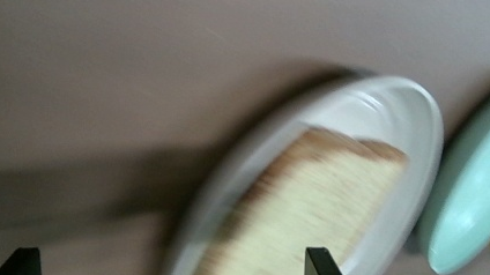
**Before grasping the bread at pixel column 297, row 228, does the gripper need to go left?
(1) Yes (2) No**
(2)

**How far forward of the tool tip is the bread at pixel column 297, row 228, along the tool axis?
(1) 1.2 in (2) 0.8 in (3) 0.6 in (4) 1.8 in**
(4)

